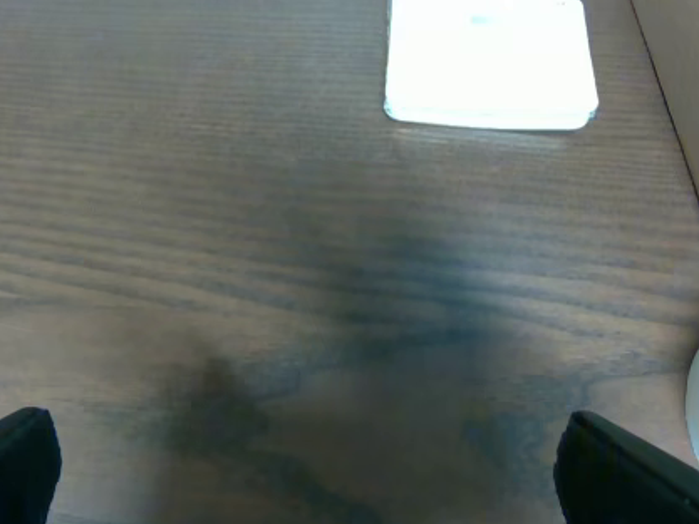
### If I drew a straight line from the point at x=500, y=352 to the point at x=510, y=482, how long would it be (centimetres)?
It's about 4.0 centimetres.

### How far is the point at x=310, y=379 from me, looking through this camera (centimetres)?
17.8 centimetres or so.

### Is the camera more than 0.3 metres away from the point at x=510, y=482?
No

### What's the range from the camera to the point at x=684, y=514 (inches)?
2.7 inches.

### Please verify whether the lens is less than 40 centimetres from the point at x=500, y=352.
Yes

